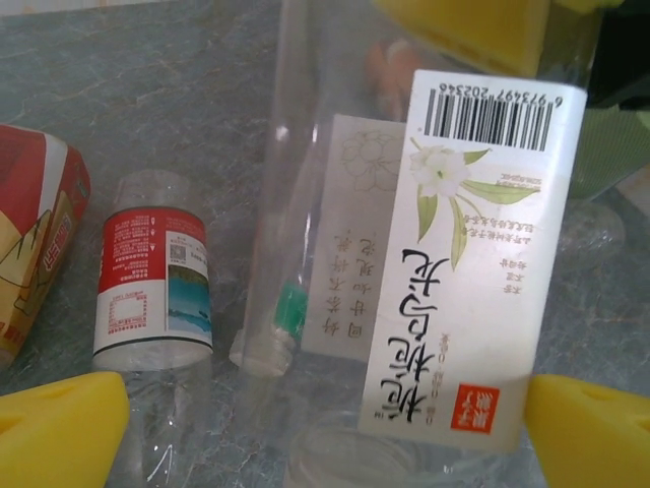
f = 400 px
Input: depth check: moving the white flower label at pixel (476, 255) to the red-labelled bottle at pixel (151, 295), does it go closer to the camera or farther from it?
Output: Farther.
Input: Looking at the image, is the white flower label at pixel (476, 255) to the left or to the right of the gripper's fingertips?
Output: Right.
Input: Horizontally, relative to the red packet at pixel (31, 243), is the red-labelled bottle at pixel (151, 295) left or right in the picture?
Output: Right.
